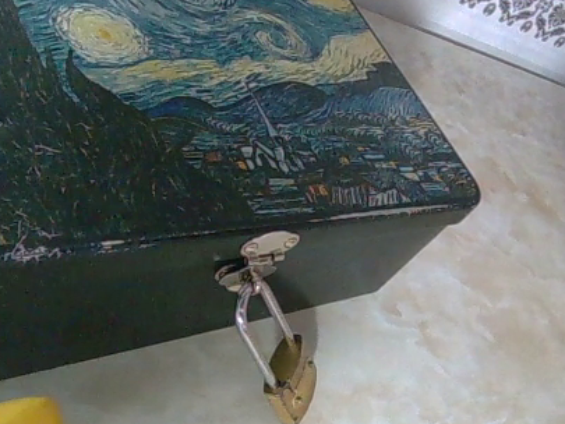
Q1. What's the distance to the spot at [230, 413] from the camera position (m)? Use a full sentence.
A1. The distance between the camera and the spot at [230, 413] comes out to 0.229 m.

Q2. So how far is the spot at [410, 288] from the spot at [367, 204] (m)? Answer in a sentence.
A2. The Euclidean distance from the spot at [410, 288] to the spot at [367, 204] measures 0.127 m.

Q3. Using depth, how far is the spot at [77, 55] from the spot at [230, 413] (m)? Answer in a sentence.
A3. The actual distance between the spot at [77, 55] and the spot at [230, 413] is close to 0.149 m.

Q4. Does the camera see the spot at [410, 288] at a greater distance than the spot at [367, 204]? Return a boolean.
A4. true

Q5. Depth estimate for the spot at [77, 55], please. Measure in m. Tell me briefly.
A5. The depth of the spot at [77, 55] is 0.193 m.

